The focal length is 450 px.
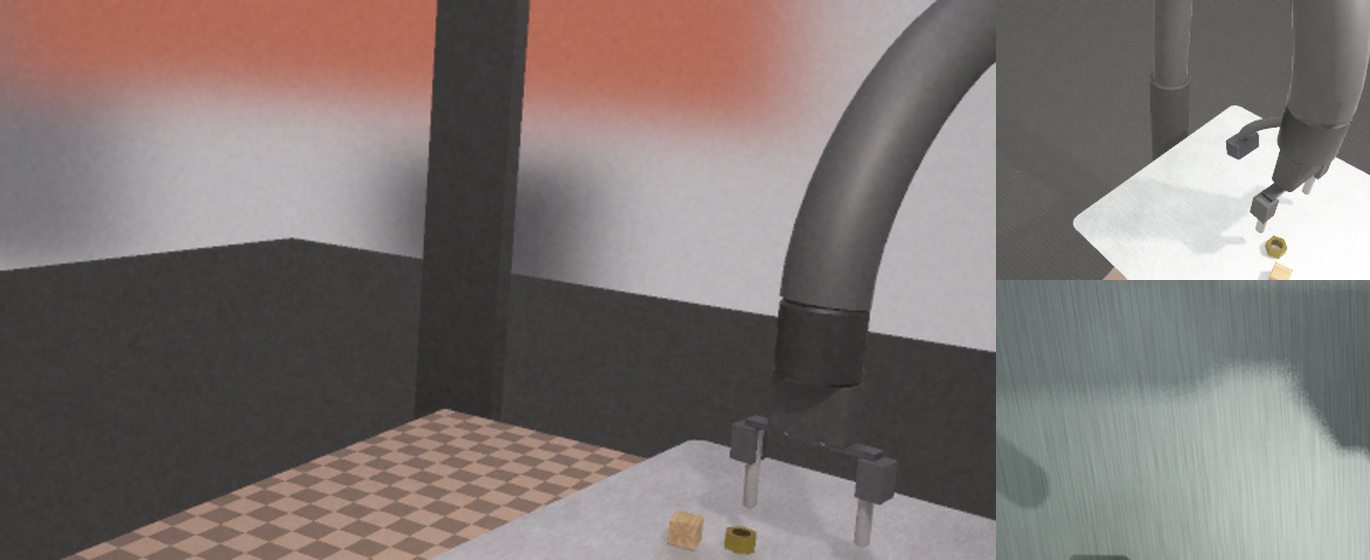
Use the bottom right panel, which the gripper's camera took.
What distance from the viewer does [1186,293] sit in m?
0.114

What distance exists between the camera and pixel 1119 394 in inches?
4.69

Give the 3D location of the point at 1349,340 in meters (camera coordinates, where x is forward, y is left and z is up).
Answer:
(0.121, -0.044, 0.021)

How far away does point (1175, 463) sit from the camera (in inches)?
4.93

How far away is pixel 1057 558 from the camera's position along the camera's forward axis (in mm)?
130

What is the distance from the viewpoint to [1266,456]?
127 mm

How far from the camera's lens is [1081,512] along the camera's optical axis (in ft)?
0.416

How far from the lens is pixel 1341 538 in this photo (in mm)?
135

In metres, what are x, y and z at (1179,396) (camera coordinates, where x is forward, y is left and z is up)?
(0.121, 0.001, 0.006)

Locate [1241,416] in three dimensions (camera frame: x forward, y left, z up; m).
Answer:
(0.123, -0.016, 0.001)

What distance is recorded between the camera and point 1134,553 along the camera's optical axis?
13.1 cm

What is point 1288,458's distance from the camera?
12.8cm
